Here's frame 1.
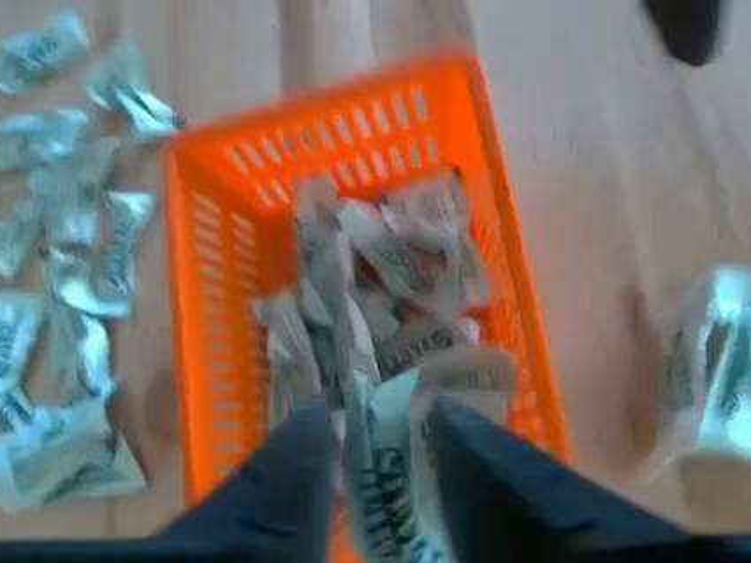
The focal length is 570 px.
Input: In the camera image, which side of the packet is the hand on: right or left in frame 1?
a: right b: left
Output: a: right
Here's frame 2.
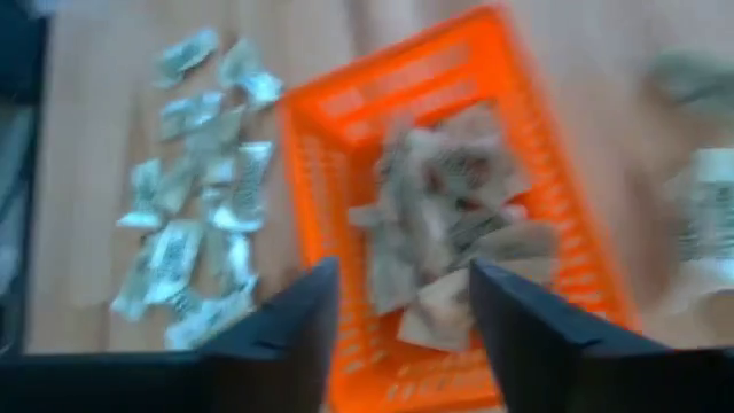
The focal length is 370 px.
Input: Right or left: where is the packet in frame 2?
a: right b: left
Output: b: left
